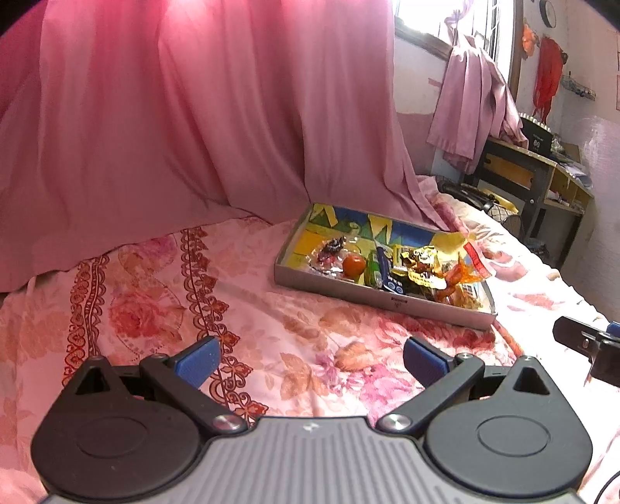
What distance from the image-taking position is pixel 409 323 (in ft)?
1.26

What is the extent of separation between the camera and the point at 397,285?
16.34 inches

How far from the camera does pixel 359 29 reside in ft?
1.59

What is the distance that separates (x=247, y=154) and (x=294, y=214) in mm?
170

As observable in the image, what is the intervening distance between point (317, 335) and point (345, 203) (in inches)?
18.64

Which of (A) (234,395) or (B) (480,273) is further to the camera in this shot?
(B) (480,273)

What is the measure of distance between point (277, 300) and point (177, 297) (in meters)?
0.13

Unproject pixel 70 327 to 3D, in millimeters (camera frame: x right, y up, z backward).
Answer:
(-299, -70, -257)

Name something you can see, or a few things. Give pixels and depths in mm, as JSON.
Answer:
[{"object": "shallow grey tray", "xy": [384, 301], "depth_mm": 392}, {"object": "bedsheet", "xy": [271, 349], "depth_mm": 312}, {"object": "red label", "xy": [476, 259], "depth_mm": 377}, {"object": "gold packet", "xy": [421, 264], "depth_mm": 424}, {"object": "pink curtain", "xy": [194, 116], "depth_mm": 467}, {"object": "small orange fruit", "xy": [353, 266], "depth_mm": 424}]

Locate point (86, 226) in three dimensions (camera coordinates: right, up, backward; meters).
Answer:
(-0.408, 0.079, -0.398)

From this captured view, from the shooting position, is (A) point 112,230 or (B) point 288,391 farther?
(A) point 112,230

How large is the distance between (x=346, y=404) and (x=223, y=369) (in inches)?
5.13

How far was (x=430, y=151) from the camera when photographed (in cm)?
88.8

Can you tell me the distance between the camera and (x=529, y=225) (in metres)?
0.77

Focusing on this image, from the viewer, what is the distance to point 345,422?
0.06 m

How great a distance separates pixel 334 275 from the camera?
41.8cm

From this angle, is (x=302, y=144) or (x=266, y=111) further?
(x=302, y=144)

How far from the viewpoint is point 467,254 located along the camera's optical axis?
1.279 feet
